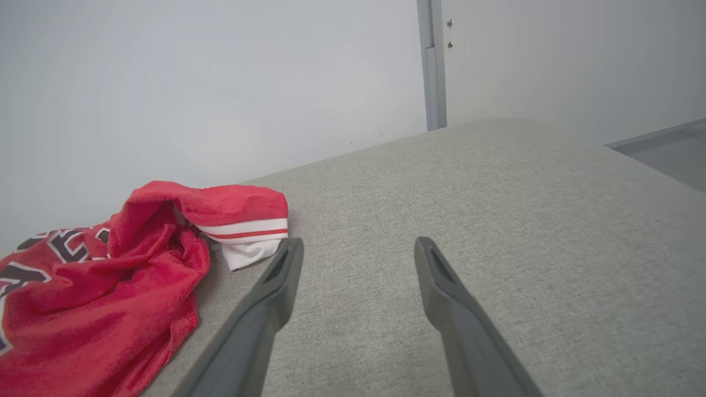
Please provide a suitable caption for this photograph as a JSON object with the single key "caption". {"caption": "A gripper faces a grey surface with a crumpled piece of fabric lying to the left."}
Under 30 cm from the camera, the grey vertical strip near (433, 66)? No
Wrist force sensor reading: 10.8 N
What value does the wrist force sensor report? The wrist force sensor reports 10.8 N.
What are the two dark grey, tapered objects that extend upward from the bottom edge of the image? The gripper's fingers
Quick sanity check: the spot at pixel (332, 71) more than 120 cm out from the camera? No
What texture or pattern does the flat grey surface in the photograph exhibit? A fine, speckled texture
